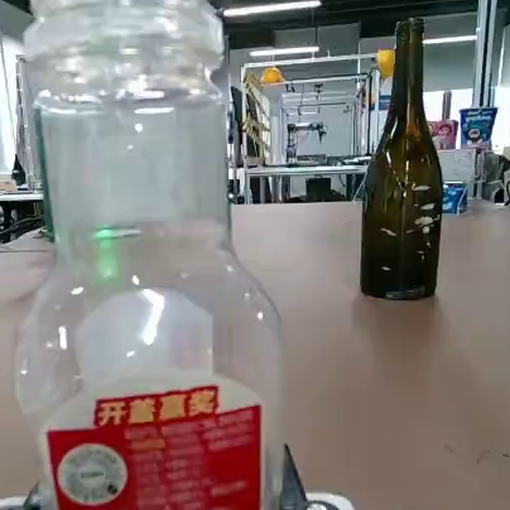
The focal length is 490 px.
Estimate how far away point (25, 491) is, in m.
0.249
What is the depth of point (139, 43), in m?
0.100
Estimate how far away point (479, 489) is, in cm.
23.8
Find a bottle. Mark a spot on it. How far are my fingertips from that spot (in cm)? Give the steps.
Where the fingertips would meet: pixel (179, 458), depth ≈ 15.6 cm
Bottle: pixel (402, 212), depth ≈ 53.1 cm
Forward = object depth - fingertip depth = 53.1 - 15.6 = 37.5 cm
Right of the fingertips ≈ 22.2 cm
Down from the fingertips ≈ -13.6 cm
Distance = sqrt(forward^2 + right^2 + down^2) = sqrt(37.5^2 + 22.2^2 + (-13.6)^2) = 45.7 cm
